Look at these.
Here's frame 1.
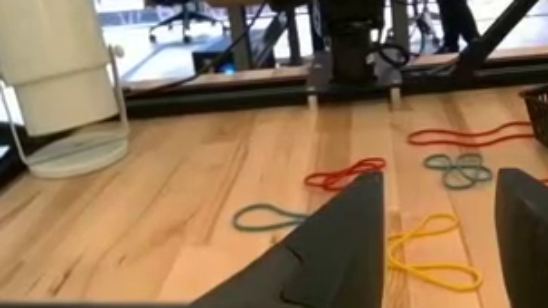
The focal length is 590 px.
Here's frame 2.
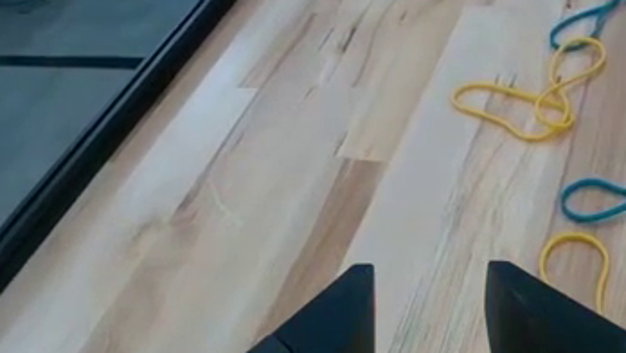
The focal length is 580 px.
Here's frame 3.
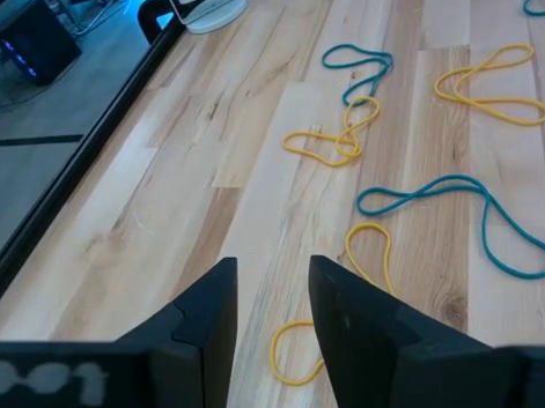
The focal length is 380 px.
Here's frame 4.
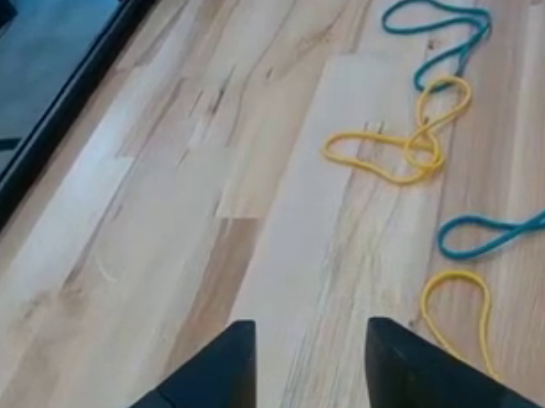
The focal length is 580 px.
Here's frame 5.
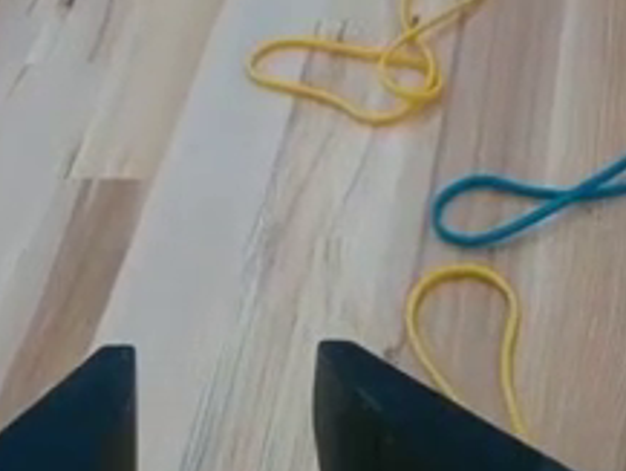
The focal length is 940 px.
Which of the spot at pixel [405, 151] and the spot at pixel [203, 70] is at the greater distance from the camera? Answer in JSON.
{"result": "spot at pixel [203, 70]"}
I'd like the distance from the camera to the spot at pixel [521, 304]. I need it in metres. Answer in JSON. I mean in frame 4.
{"result_m": 0.251}
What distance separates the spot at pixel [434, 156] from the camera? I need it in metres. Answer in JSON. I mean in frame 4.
{"result_m": 0.327}
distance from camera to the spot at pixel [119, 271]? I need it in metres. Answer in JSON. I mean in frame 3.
{"result_m": 0.326}
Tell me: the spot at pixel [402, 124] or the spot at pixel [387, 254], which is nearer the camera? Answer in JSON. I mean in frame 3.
{"result": "spot at pixel [387, 254]"}
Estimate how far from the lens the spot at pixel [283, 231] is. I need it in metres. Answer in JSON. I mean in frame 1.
{"result_m": 0.495}
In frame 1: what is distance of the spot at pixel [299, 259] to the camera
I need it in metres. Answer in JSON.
{"result_m": 0.073}
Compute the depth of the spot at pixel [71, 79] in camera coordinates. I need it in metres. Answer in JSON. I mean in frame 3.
{"result_m": 2.794}
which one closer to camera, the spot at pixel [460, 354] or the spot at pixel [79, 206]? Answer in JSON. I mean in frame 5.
{"result": "spot at pixel [460, 354]"}
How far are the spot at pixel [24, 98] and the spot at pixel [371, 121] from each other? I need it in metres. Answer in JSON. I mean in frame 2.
{"result_m": 2.502}
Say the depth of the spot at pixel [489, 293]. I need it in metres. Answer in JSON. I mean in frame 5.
{"result_m": 0.278}
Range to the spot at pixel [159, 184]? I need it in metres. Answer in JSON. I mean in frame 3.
{"result_m": 0.384}
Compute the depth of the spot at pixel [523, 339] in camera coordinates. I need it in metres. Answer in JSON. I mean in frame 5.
{"result_m": 0.268}
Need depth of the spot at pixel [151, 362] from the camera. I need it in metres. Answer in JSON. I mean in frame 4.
{"result_m": 0.304}
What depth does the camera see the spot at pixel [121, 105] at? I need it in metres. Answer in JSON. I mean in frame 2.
{"result_m": 0.472}
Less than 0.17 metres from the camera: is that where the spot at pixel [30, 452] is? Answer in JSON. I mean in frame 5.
{"result": true}
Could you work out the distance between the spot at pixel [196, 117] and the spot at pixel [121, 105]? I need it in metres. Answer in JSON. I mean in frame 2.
{"result_m": 0.068}
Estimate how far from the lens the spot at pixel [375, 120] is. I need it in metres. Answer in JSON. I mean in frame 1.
{"result_m": 0.682}
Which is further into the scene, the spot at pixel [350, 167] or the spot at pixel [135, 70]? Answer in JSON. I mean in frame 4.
{"result": "spot at pixel [135, 70]"}
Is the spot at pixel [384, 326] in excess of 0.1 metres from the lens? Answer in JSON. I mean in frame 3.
{"result": false}
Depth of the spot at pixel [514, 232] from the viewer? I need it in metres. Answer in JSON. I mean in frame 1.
{"result_m": 0.090}
